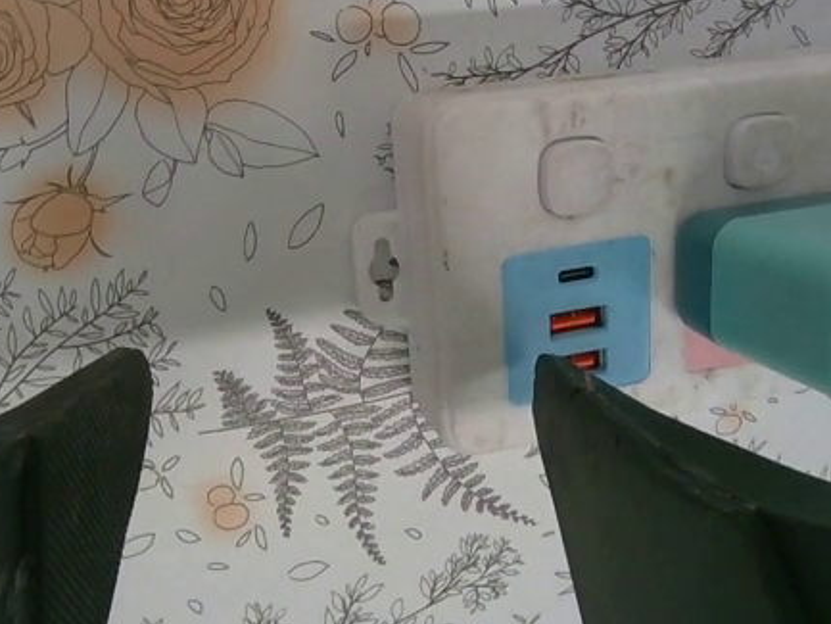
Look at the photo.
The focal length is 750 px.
From the camera's view, a person staring at the teal plug hears 'look at the socket strip'. Which way do they turn, right or left?
A) left B) right

A)

If this image were shown on a transparent display and viewed from its front, is the teal plug to the left or right of the socket strip?
A) left B) right

B)

